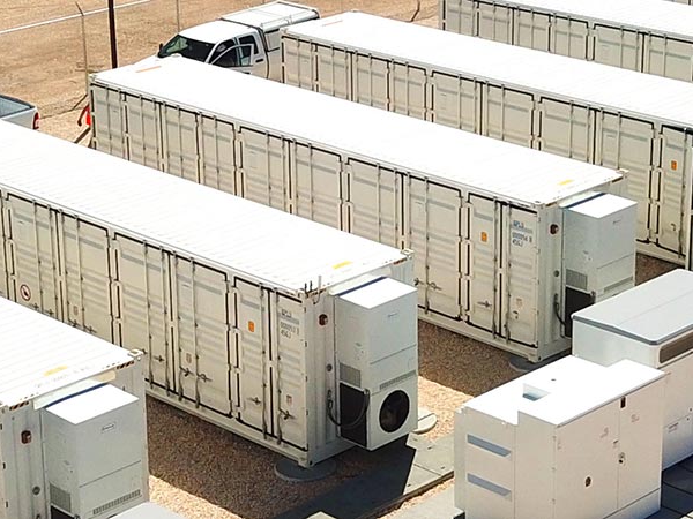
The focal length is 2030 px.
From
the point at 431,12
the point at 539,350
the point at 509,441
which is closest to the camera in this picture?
the point at 509,441

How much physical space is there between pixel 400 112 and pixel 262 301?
11.5m

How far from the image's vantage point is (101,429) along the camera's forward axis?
18.8 meters

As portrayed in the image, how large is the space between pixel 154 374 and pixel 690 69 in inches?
506

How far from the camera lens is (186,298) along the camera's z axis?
2254cm

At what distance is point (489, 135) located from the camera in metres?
30.8

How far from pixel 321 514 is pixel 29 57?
22.7 metres

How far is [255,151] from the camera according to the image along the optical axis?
2815 centimetres

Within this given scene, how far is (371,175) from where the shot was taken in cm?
2619

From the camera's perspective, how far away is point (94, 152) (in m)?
26.4

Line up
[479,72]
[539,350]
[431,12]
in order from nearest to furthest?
[539,350] → [479,72] → [431,12]

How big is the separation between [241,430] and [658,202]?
8.04m

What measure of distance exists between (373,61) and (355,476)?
1182 cm

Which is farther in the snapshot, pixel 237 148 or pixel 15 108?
pixel 15 108

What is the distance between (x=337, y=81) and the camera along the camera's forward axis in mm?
33376

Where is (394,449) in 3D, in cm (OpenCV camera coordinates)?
(53, 212, 2262)

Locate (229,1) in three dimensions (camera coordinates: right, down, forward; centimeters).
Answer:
(-271, -596, 4685)

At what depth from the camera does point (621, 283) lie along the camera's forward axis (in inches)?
981

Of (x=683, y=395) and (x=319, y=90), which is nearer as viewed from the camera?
(x=683, y=395)

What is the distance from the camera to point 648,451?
20677 millimetres

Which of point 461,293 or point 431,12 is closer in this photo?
point 461,293

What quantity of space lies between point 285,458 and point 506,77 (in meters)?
9.72

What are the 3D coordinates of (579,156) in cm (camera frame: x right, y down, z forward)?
(334, -148, 2910)
